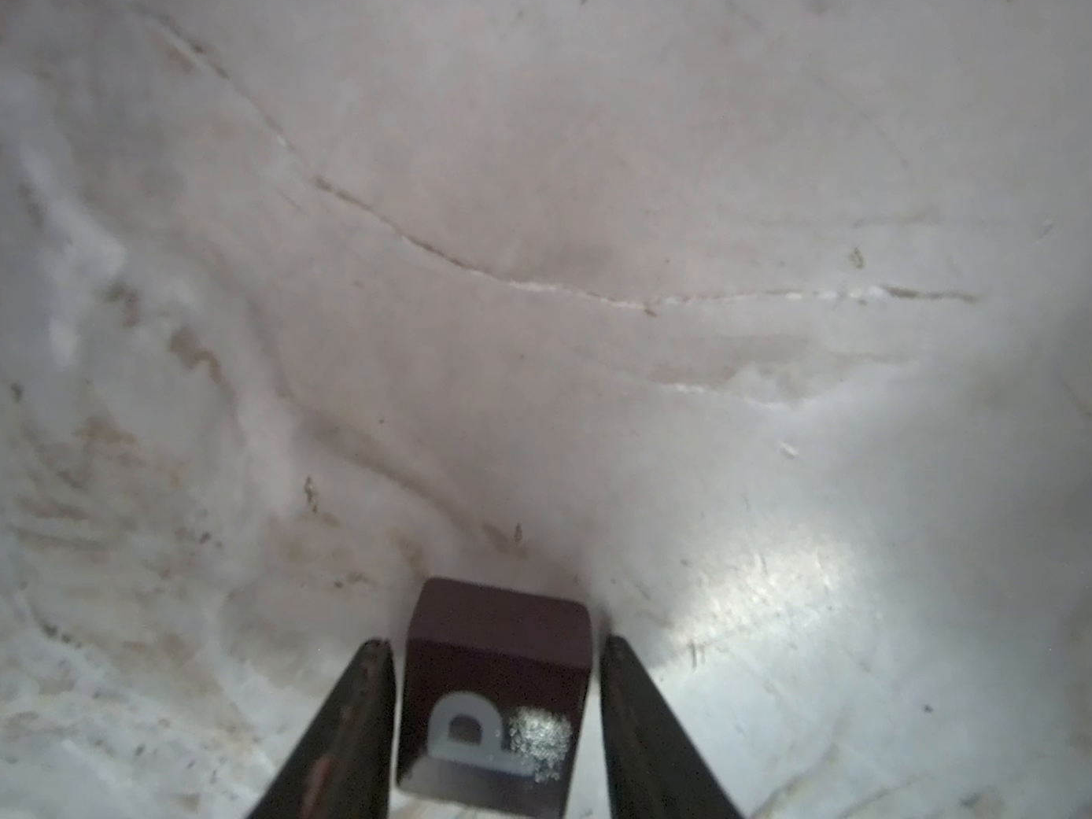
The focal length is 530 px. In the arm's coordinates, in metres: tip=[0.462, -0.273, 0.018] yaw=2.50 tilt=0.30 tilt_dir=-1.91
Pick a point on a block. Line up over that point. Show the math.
Block: pixel (502, 647)
Where the gripper would land: (501, 666)
Offset right in the picture ≈ 0.001 m
Offset up in the picture ≈ 0.011 m
Picture right, in the arm's axes = (cos(yaw), sin(yaw)) = (cos(2.50), sin(2.50)) = (-0.801, 0.598)
Picture up, in the arm's axes = (-sin(yaw), cos(yaw)) = (-0.598, -0.801)
Move = offset right * picture right + offset up * picture up = 0.001 * (-0.801, 0.598) + 0.011 * (-0.598, -0.801) = (-0.007, -0.008) m
Goal = tip + move = (0.462, -0.273) + (-0.007, -0.008) = (0.455, -0.281) m
Length of the move = sqrt((-0.007)^2 + (-0.008)^2) = 0.011 m
Lined up to begin with (within 0.02 m)? 0.011 < 0.02, so yes
